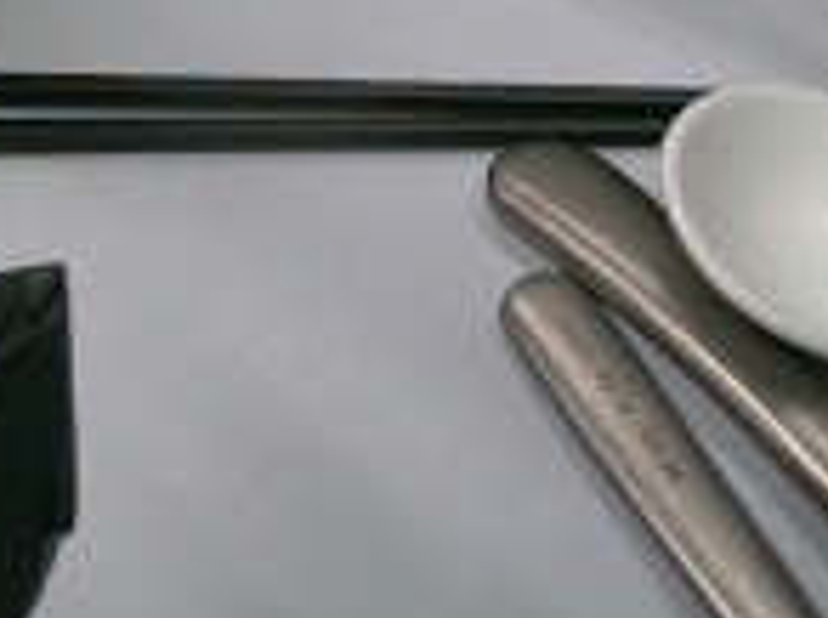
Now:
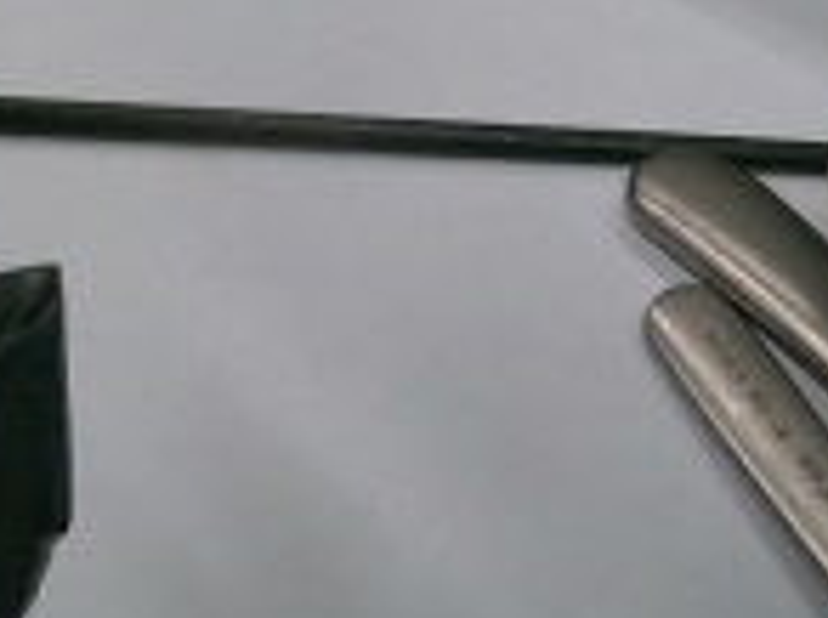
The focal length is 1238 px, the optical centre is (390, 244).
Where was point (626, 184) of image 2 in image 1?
[487, 175]
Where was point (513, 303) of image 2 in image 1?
[377, 299]
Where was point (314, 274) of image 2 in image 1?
[189, 284]
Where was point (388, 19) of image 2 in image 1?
[266, 29]
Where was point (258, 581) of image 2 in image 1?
[129, 583]
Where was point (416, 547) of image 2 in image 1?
[279, 541]
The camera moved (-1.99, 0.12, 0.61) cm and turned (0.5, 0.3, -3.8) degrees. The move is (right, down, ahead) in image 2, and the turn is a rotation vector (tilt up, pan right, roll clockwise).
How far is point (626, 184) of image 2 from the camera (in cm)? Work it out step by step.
Match in image 1: (487, 175)
Lens distortion: small
Corrected for the turn = (487, 175) rotated by (-0.5, -0.3, 3.8) degrees = (484, 192)
Disparity in x = 484 − 626 = -142 px
Pixels from centre = 484 − 390 = 94 px
Depth = (focal length × move right − pixels from centre × move ahead) / disparity = (1238 × (-1.99) − 94 × 0.61) / (-142) = (-2463.62 − 57.34) / (-142) = -2520.96 / (-142) = 17.8 cm
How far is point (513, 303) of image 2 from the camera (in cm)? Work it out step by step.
Match in image 1: (377, 299)
Lens distortion: small
Corrected for the turn = (377, 299) rotated by (-0.5, -0.3, 3.8) degrees = (367, 309)
Disparity in x = 367 − 513 = -146 px
Pixels from centre = 367 − 390 = -23 px
Depth = (focal length × move right − pixels from centre × move ahead) / disparity = (1238 × (-1.99) − (-23) × 0.61) / (-146) = (-2463.62 − (-14.03)) / (-146) = -2449.59 / (-146) = 16.8 cm
